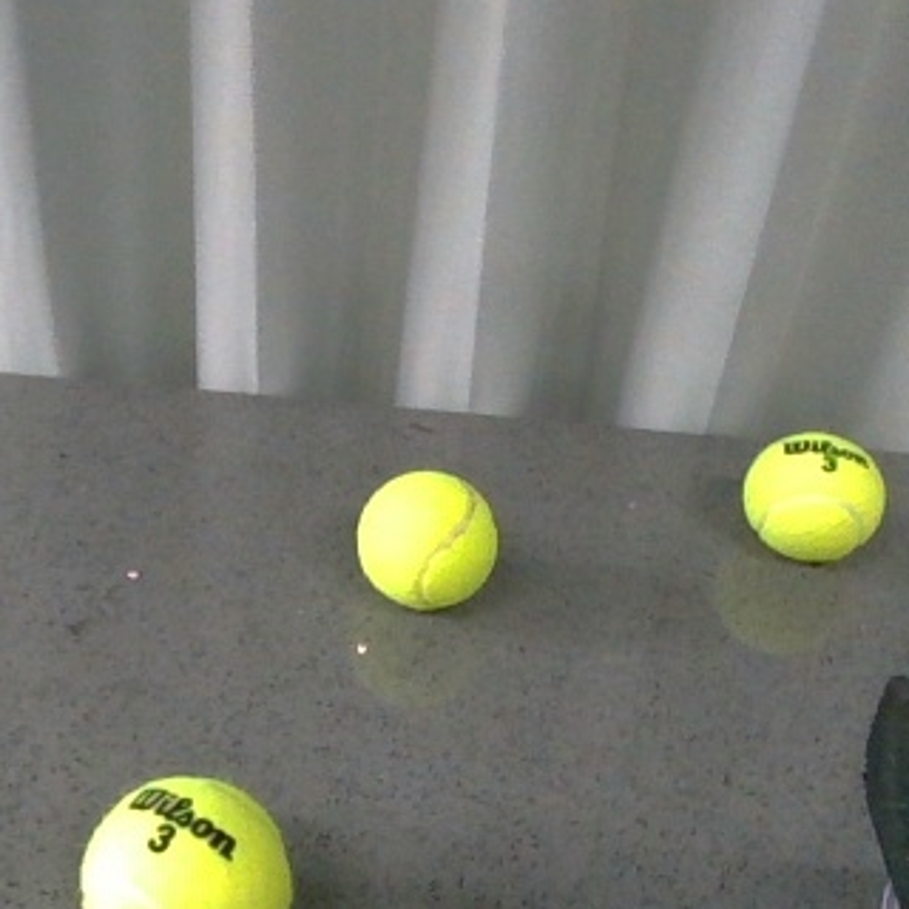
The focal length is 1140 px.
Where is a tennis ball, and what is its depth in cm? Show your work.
Position in the image: (186, 884)
Endpoints: (80, 886), (294, 886)
Size in pixels = 294 - 80 = 214 px
True size ≈ 6.8 cm
Distance = focal length · true size / size in pixels = 1140 · 6.8 / 214 = 36.2 cm
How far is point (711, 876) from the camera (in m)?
0.423
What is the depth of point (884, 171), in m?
0.638
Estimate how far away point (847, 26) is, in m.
0.590
